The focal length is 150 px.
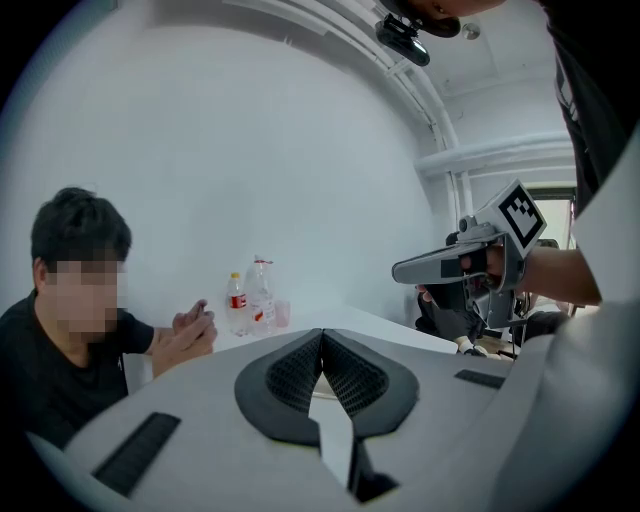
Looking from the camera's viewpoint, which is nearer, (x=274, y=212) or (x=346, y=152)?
(x=274, y=212)

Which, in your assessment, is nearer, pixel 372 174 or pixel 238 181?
pixel 238 181

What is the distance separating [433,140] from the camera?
5.325 ft

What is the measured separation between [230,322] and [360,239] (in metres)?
0.83

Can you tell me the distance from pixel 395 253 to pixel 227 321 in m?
1.26

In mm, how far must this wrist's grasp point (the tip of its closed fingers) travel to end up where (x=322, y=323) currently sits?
591

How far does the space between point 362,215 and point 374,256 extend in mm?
302

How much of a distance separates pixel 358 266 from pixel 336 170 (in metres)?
0.61

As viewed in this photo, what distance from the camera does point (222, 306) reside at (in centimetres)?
51.1

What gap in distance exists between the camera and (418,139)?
1.80 metres

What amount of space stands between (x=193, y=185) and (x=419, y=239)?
1961 millimetres

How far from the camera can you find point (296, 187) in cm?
68.6

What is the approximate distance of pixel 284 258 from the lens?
0.66m

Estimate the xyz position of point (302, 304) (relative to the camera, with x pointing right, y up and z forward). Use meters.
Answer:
(-0.093, -0.243, 0.718)

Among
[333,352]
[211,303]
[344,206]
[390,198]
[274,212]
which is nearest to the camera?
[333,352]

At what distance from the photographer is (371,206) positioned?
101.9 cm

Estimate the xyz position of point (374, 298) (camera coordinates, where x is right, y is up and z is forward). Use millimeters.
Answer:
(390, -321, 1059)

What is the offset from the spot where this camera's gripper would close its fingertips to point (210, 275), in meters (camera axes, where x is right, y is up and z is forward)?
(-0.422, -0.023, 0.379)

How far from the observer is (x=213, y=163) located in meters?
0.47

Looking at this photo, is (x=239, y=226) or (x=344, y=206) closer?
(x=239, y=226)

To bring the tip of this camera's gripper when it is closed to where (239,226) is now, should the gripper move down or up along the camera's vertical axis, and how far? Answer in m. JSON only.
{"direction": "up", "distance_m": 0.167}

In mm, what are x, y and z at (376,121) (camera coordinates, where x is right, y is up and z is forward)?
(531, 1294, 1132)

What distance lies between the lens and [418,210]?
5.125 feet

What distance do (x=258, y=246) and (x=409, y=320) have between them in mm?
1717

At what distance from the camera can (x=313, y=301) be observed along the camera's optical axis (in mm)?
755

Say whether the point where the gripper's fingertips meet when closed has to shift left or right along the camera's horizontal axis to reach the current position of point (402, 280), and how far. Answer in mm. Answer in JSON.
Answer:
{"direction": "right", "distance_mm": 86}

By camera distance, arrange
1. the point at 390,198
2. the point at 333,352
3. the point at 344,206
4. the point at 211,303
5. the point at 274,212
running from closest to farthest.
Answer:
the point at 333,352 → the point at 211,303 → the point at 274,212 → the point at 344,206 → the point at 390,198
